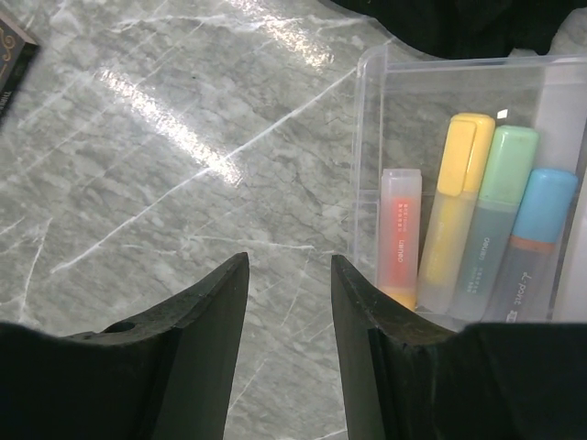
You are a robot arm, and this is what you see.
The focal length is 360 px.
Is the dark book at pixel (19,48) left or right of the gripper, and by how much? Left 19.2 centimetres.
With respect to the gripper, is the black cloth at pixel (453,29) located on the left or on the right? Right.
Project the fingertip-to-dark book at pixel (19,48) vector onto the approach axis: how long is it? 16.8 centimetres.
